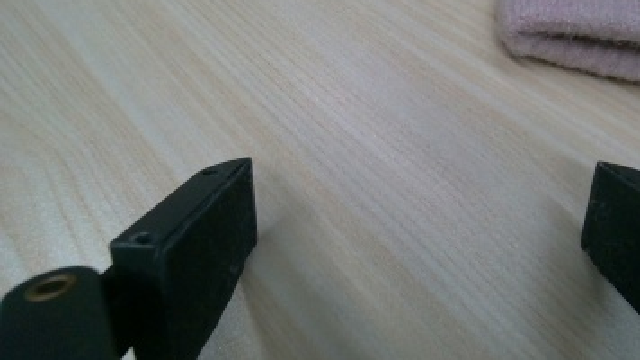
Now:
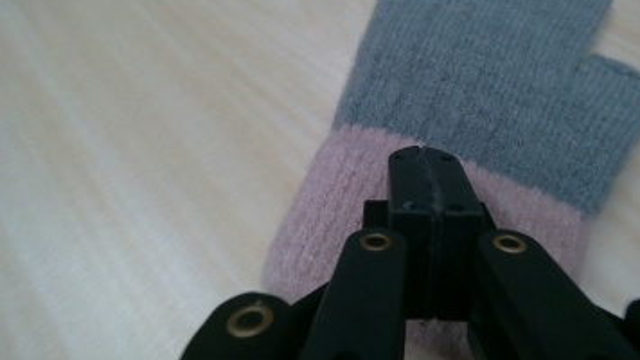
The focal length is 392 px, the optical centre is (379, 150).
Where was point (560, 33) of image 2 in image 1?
out of view
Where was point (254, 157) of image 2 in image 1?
[352, 32]
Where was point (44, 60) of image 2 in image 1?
out of view
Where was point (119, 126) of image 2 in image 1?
[208, 7]
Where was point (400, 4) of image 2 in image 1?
out of view
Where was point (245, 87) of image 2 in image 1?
out of view
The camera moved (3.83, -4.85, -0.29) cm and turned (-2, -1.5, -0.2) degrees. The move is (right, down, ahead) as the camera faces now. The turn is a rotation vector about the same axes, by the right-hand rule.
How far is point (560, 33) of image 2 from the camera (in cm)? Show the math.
Same point in image 1: out of view, so can't triangulate
Depth ≈ 14.8 cm
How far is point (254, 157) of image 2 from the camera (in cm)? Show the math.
Same point in image 1: (352, 32)
Lens distortion: small
Without the rotation = (352, 32) rotated by (2, 1.5, 0.2) degrees = (362, 17)
Disparity in y = 17 - 157 = -140 px
Pixels from centre = 17 - 150 = -133 px
Depth = (focal length · move down - pixels from centre · move ahead) / disparity = (392 · (-4.85) - (-133) · (-0.29)) / (-140) = (-1901.2 - 38.57) / (-140) = -1939.77 / (-140) = 13.9 cm
